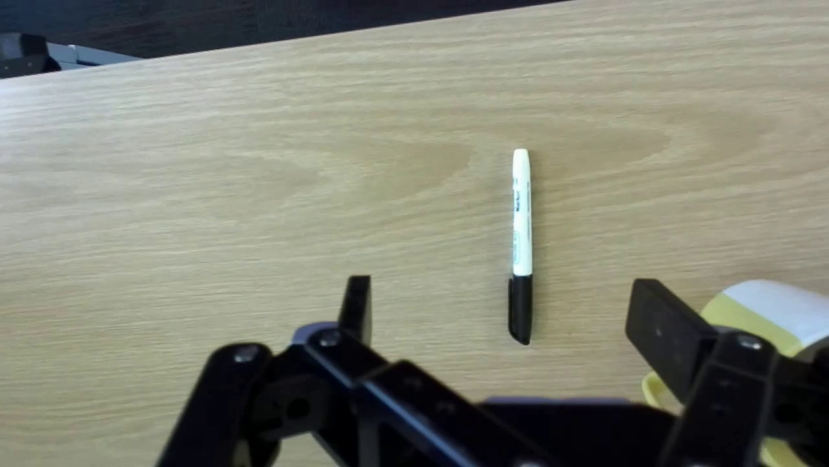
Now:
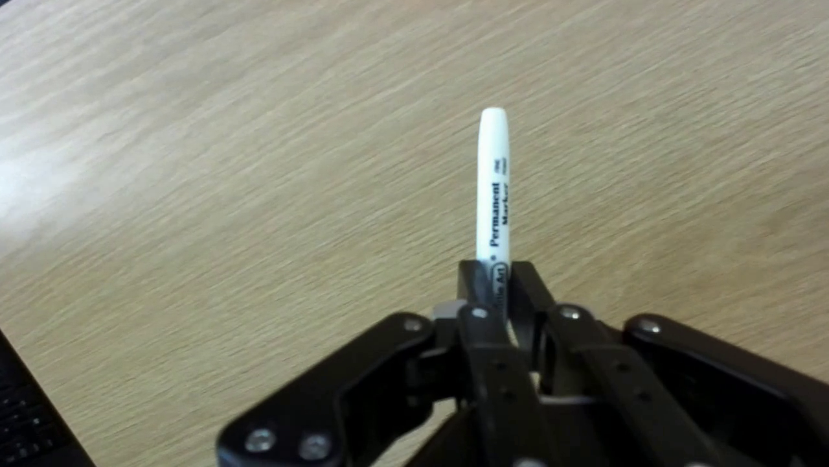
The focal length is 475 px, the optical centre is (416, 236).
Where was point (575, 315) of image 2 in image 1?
on the gripper
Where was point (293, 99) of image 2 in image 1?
[92, 222]
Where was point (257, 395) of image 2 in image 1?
[17, 396]
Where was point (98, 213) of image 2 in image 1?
out of view
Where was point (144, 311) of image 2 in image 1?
out of view
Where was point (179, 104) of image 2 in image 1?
[11, 194]
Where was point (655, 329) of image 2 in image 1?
on the gripper
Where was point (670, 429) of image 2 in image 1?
on the gripper
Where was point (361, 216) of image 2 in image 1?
[119, 312]
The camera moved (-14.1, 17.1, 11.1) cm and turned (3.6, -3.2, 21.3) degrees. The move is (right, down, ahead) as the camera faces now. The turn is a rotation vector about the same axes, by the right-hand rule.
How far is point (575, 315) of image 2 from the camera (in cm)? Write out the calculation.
Match in image 1: it moves with the camera, so can't triangulate
Depth by eye ≈ 12.7 cm
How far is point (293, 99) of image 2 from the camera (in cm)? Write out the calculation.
Match in image 1: (92, 222)
Lens distortion: small
Corrected for the turn = (92, 222) rotated by (-3.6, 3.2, -21.3) degrees = (148, 362)
Disparity in y = 362 - 99 = 263 px
Pixels from centre = 362 - 236 = 126 px
Depth = (focal length * move down - pixels from centre * move ahead) / disparity = (475 * 17.1 - 126 * 11.1) / 263 = (8122.5 - 1398.6) / 263 = 6723.9 / 263 = 25.6 cm
